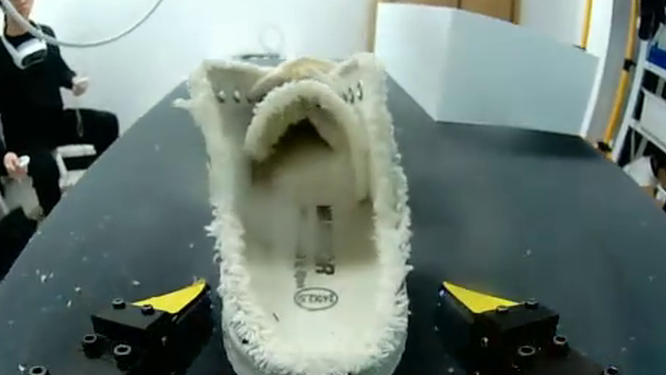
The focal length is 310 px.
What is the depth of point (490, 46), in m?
0.30
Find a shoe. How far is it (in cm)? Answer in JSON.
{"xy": [309, 228], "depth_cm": 14.7}
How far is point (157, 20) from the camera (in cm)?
124.9
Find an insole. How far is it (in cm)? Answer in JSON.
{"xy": [313, 258], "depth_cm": 13.5}
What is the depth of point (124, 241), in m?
0.16
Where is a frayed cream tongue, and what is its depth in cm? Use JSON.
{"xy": [309, 100], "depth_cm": 13.6}
